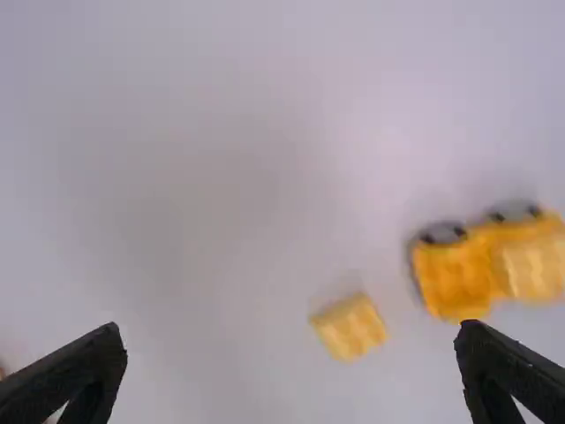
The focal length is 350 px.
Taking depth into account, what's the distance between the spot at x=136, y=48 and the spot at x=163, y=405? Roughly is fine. 10 inches
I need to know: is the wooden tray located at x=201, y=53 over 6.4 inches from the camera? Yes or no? Can't see any wooden tray
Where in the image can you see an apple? Not in frame
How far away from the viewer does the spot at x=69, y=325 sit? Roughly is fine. 10 inches
